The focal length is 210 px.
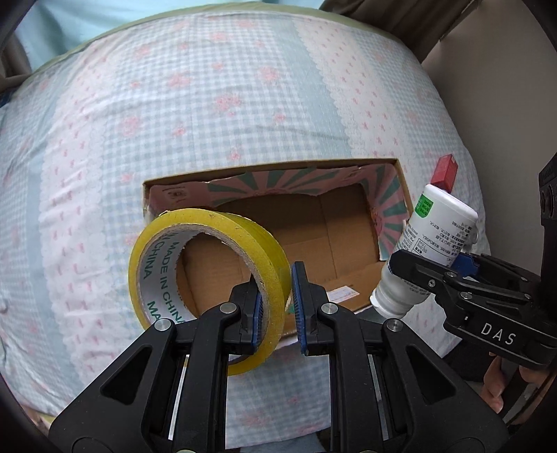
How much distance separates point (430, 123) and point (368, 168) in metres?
0.373

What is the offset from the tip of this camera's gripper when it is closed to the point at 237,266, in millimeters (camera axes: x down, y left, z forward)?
(35, 55, 144)

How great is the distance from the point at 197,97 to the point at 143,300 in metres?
0.326

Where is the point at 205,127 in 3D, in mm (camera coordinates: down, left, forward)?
(-132, 112, 299)

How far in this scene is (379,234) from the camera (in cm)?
31.4

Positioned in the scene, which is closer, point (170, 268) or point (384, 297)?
point (170, 268)

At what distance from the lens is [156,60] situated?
0.296 meters

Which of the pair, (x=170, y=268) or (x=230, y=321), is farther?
(x=170, y=268)

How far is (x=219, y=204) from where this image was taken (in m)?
0.273

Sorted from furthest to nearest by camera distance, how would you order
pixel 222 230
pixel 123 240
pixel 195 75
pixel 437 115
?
1. pixel 437 115
2. pixel 195 75
3. pixel 123 240
4. pixel 222 230

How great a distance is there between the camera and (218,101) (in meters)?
0.310

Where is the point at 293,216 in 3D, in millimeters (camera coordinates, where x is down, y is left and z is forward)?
(4, -21, 305)

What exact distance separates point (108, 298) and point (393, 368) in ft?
1.128

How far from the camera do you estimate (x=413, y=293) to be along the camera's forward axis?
13.4cm

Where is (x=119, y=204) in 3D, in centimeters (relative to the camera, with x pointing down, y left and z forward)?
(-1.3, 23.2, 25.1)

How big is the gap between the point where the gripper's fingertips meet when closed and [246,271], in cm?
15.7

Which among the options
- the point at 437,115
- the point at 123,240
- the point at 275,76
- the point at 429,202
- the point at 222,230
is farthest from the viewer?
the point at 437,115

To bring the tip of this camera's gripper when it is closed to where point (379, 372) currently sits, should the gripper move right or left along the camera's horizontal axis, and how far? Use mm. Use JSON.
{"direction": "right", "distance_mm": 37}

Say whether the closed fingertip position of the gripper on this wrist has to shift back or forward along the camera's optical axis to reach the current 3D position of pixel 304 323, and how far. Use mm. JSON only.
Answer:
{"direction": "back", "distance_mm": 60}

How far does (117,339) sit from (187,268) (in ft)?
0.580

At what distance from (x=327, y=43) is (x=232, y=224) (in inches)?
21.39

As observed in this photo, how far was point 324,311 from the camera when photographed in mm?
73

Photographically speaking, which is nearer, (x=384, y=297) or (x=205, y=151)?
(x=384, y=297)

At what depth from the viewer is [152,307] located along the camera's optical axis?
0.097 m

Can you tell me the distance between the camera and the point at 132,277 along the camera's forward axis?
0.301 feet

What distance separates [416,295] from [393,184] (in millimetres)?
180

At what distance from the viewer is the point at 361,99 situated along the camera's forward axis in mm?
380
